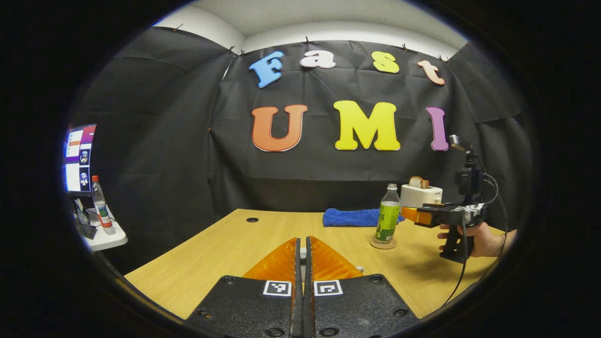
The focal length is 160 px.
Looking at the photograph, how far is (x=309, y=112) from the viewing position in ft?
2.68

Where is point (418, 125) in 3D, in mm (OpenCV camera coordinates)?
(684, -298, 690)

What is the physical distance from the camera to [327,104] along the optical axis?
0.80 meters

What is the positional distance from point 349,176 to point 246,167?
0.55m

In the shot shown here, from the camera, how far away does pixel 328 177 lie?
75.9 centimetres

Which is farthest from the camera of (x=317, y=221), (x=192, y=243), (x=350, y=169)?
(x=350, y=169)

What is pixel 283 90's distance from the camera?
0.86 m

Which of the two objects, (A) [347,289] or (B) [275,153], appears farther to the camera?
(B) [275,153]

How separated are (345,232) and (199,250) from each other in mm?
482

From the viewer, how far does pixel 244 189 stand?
2.775 ft

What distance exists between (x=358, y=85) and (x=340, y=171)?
59.4 centimetres

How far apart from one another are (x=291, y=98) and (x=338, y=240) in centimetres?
85.9

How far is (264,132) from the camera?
2.776ft

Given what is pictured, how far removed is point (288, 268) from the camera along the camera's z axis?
0.290ft

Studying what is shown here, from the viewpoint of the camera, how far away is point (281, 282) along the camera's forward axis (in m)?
0.07

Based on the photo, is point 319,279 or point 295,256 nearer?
point 319,279

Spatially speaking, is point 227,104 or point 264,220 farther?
point 227,104

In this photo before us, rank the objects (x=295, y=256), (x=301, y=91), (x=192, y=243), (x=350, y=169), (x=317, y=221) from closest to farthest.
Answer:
1. (x=295, y=256)
2. (x=192, y=243)
3. (x=317, y=221)
4. (x=350, y=169)
5. (x=301, y=91)

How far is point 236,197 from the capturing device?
854mm

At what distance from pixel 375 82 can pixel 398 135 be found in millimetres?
405

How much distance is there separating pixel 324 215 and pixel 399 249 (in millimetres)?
371

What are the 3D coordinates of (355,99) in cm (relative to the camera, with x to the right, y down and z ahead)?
(30.6, -44.3, 76.2)

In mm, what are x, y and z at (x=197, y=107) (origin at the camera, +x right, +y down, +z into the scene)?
(-623, -429, 742)
